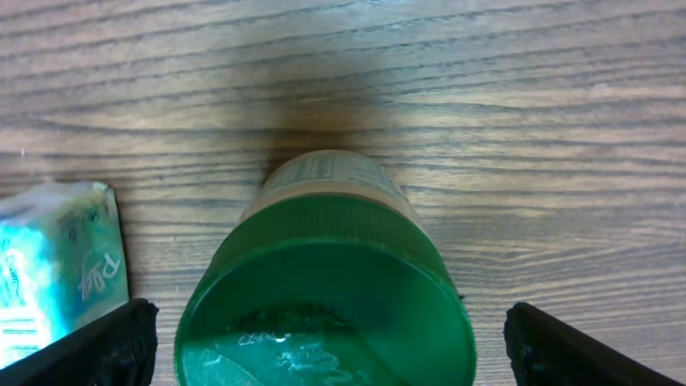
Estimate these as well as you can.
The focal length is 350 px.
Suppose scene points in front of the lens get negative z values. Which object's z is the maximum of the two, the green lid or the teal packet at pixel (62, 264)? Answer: the green lid
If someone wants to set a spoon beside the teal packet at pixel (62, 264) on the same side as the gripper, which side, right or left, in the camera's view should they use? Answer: right
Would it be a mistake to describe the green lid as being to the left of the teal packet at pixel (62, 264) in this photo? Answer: yes
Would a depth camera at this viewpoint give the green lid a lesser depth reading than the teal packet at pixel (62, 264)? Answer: yes
